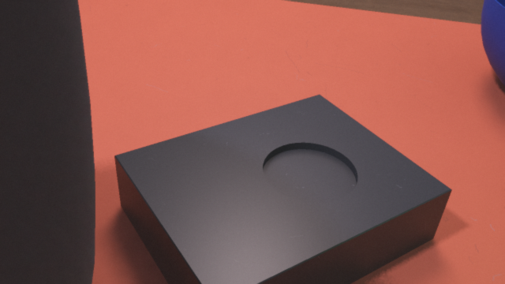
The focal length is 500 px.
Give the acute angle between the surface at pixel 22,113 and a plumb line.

0°

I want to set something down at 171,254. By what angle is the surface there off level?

90°

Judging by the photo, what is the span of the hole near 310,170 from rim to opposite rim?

48mm

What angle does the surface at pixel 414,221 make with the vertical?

0°

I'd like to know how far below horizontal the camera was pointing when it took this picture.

36°

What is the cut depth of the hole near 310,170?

4mm

